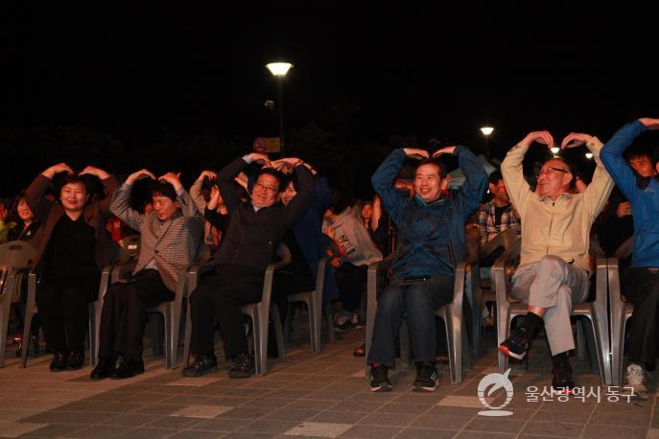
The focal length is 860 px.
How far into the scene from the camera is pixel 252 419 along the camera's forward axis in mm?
4918

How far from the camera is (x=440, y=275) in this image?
6121 millimetres

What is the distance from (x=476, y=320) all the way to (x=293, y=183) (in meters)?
2.31

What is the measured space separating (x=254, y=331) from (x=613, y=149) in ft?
9.61

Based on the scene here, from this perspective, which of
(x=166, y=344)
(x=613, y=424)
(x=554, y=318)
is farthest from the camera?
(x=166, y=344)

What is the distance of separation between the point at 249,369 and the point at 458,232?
1.85m

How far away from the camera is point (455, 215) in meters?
6.26

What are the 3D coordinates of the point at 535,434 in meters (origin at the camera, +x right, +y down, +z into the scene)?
(1.03, 1.07, 4.30)

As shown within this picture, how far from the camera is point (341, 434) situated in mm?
4488

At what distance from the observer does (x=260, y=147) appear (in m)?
11.9

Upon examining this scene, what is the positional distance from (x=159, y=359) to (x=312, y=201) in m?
1.91

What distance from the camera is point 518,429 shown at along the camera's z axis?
4.42m

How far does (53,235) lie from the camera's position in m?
7.36

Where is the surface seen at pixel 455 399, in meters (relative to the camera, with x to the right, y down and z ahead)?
(0.77, 1.11, 5.30)

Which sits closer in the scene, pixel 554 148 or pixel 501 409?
pixel 501 409

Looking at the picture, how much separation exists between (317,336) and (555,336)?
102 inches

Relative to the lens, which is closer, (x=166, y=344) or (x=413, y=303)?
(x=413, y=303)

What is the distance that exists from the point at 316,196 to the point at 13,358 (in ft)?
10.2

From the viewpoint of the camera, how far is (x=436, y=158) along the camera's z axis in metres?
6.51

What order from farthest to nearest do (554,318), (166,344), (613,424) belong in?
1. (166,344)
2. (554,318)
3. (613,424)

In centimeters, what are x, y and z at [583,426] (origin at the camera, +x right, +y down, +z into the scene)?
(131, 106, 443)

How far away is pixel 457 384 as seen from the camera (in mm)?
5789

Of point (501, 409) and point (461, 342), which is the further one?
point (461, 342)
